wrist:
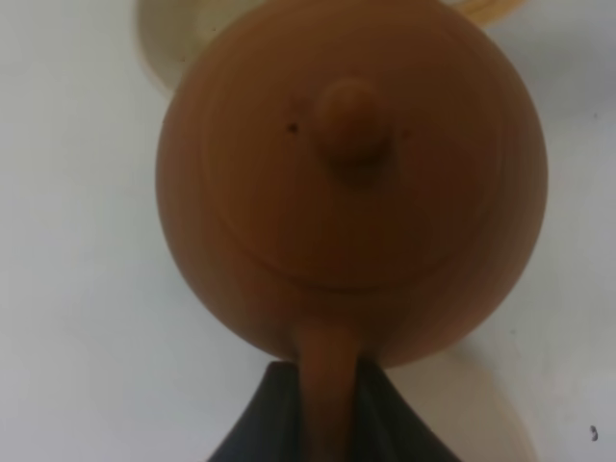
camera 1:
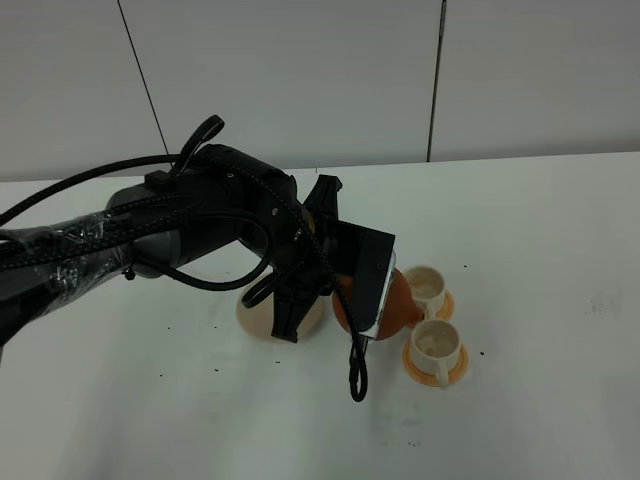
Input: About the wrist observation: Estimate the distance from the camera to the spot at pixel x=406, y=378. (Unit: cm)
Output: 21.3 centimetres
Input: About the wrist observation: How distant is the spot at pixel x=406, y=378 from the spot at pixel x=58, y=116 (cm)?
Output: 17.2 centimetres
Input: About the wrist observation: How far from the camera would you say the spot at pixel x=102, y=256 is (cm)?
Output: 24.7 centimetres
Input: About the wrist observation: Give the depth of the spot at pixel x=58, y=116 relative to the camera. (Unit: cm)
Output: 24.0 centimetres
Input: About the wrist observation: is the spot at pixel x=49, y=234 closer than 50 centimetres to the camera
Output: yes
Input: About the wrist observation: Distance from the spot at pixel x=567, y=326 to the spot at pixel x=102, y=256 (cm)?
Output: 18.1 centimetres
